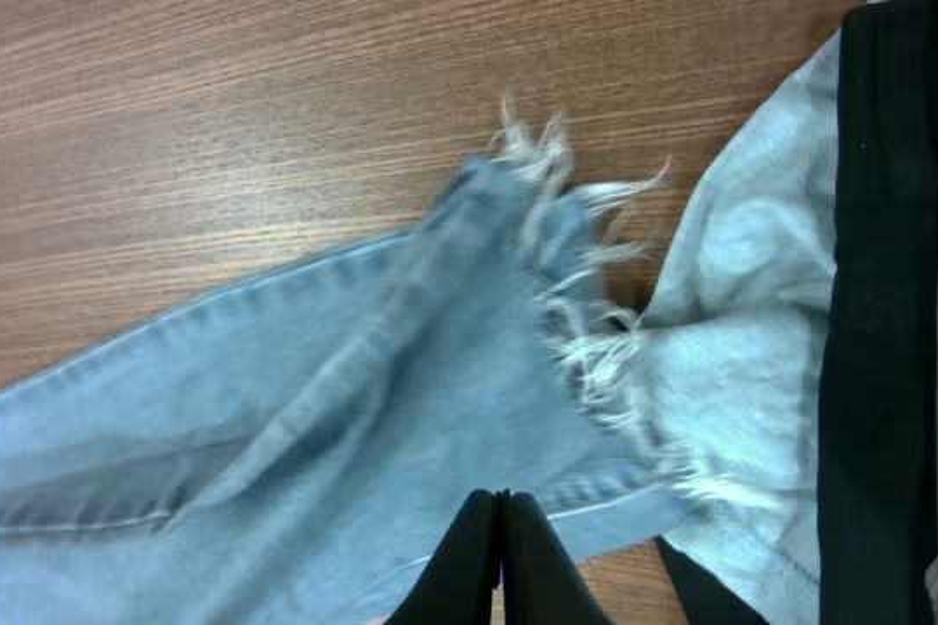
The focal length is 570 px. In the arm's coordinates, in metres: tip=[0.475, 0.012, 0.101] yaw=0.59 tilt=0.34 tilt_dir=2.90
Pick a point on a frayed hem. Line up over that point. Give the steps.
Frayed hem: at (584, 330)
Where the gripper would land: (572, 361)
Offset right in the picture ≈ 0.004 m
Offset up in the picture ≈ 0.011 m
Picture right, in the arm's axes = (cos(yaw), sin(yaw)) = (cos(0.59), sin(0.59)) = (0.831, 0.556)
Picture up, in the arm's axes = (-sin(yaw), cos(yaw)) = (-0.556, 0.831)
Move = offset right × picture right + offset up × picture up = 0.004 × (0.831, 0.556) + 0.011 × (-0.556, 0.831) = (-0.003, 0.011) m
Target = tip + move = (0.475, 0.012) + (-0.003, 0.011) = (0.472, 0.023) m
Distance to move = √((-0.003)² + 0.011²) = 0.011 m
Already lined up (within 0.02 m)? 0.011 < 0.02, so yes
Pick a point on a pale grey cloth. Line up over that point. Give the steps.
Pale grey cloth: at (749, 261)
Where the gripper would land: (572, 361)
Offset right in the picture ≈ 0.053 m
Offset up in the picture ≈ 0.037 m
Picture right, in the arm's axes = (cos(yaw), sin(yaw)) = (cos(0.59), sin(0.59)) = (0.831, 0.556)
Picture up, in the arm's axes = (-sin(yaw), cos(yaw)) = (-0.556, 0.831)
Move = offset right × picture right + offset up × picture up = 0.053 × (0.831, 0.556) + 0.037 × (-0.556, 0.831) = (0.023, 0.060) m
Target = tip + move = (0.475, 0.012) + (0.023, 0.060) = (0.498, 0.072) m
Distance to move = √(0.023² + 0.060²) = 0.064 m
Already lined up (within 0.02 m)? 0.064 ≥ 0.02, so no
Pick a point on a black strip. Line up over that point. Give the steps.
Black strip: at (881, 261)
Where the gripper would land: (572, 361)
Offset right in the picture ≈ 0.084 m
Offset up in the picture ≈ 0.039 m
Picture right, in the arm's axes = (cos(yaw), sin(yaw)) = (cos(0.59), sin(0.59)) = (0.831, 0.556)
Picture up, in the arm's axes = (-sin(yaw), cos(yaw)) = (-0.556, 0.831)
Move = offset right × picture right + offset up × picture up = 0.084 × (0.831, 0.556) + 0.039 × (-0.556, 0.831) = (0.048, 0.079) m
Target = tip + move = (0.475, 0.012) + (0.048, 0.079) = (0.523, 0.091) m
Distance to move = √(0.048² + 0.079²) = 0.092 m
Already lined up (within 0.02 m)? 0.092 ≥ 0.02, so no
